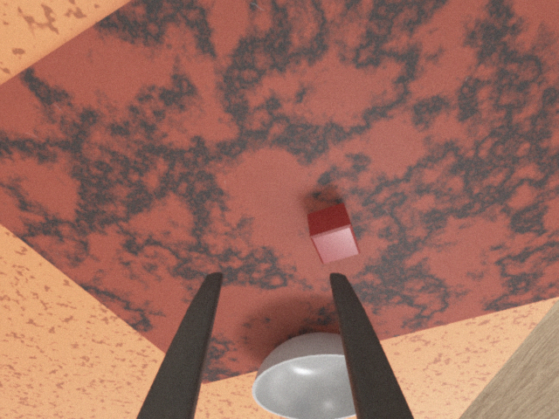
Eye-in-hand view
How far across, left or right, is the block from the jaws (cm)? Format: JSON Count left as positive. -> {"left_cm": -3.7}
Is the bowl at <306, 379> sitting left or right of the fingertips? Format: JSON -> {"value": "right"}
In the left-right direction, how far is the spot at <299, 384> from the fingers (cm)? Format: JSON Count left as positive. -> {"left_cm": -2.4}
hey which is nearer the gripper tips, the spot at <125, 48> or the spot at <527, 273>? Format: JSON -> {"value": "spot at <125, 48>"}
